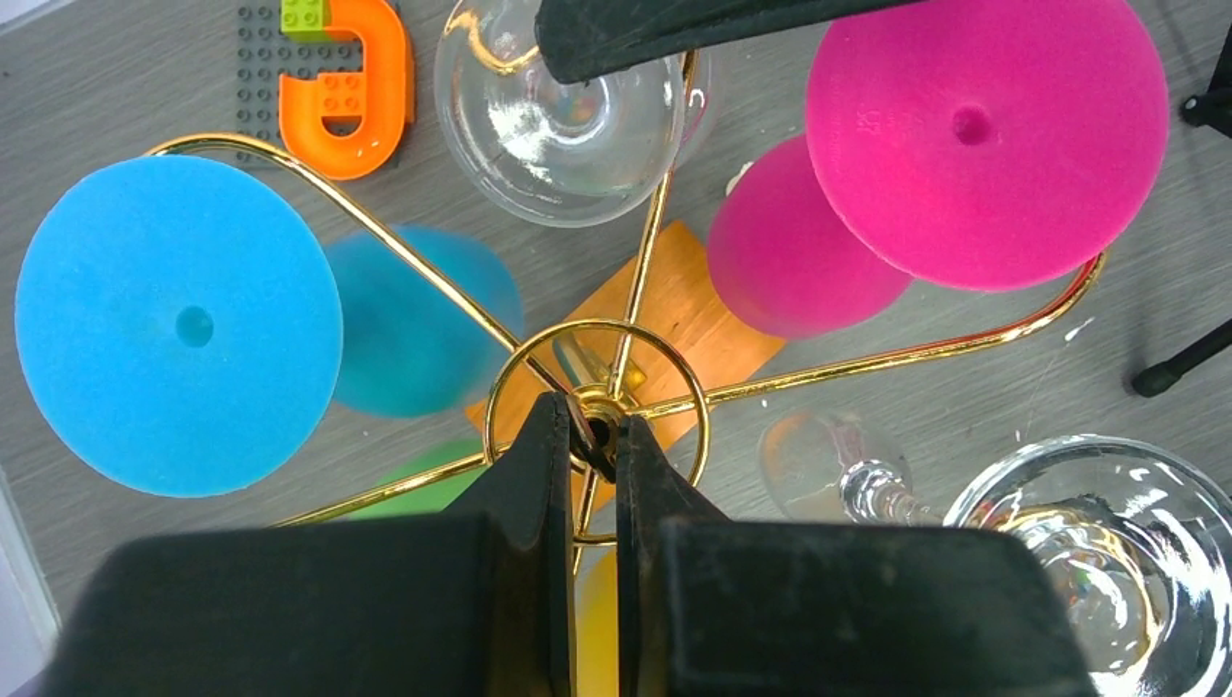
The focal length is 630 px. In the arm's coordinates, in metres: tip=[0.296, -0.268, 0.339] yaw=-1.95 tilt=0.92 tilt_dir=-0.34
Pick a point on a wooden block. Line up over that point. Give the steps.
Wooden block: at (725, 347)
Going straight down, the gripper lands at: (631, 394)
Offset right in the picture ≈ 0.069 m
Offset up in the picture ≈ 0.034 m
Picture right, in the arm's axes = (cos(yaw), sin(yaw)) = (cos(-1.95), sin(-1.95)) = (-0.370, -0.929)
Picture up, in the arm's axes = (-sin(yaw), cos(yaw)) = (0.929, -0.370)
Move = offset right × picture right + offset up × picture up = 0.069 × (-0.370, -0.929) + 0.034 × (0.929, -0.370) = (0.006, -0.077) m
Goal = tip + move = (0.296, -0.268) + (0.006, -0.077) = (0.302, -0.345) m
Length of the move = √(0.006² + (-0.077)²) = 0.077 m
Already lined up (within 0.02 m)? 0.077 ≥ 0.02, so no
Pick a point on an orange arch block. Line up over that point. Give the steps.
Orange arch block: at (340, 98)
Going straight down, the gripper lands at: (631, 394)
Offset right in the picture ≈ -0.214 m
Offset up in the picture ≈ 0.219 m
Picture right, in the arm's axes = (cos(yaw), sin(yaw)) = (cos(-1.95), sin(-1.95)) = (-0.370, -0.929)
Picture up, in the arm's axes = (-sin(yaw), cos(yaw)) = (0.929, -0.370)
Move = offset right × picture right + offset up × picture up = -0.214 × (-0.370, -0.929) + 0.219 × (0.929, -0.370) = (0.283, 0.118) m
Goal = tip + move = (0.296, -0.268) + (0.283, 0.118) = (0.579, -0.150) m
Length of the move = √(0.283² + 0.118²) = 0.307 m
Already lined up (within 0.02 m)? 0.307 ≥ 0.02, so no
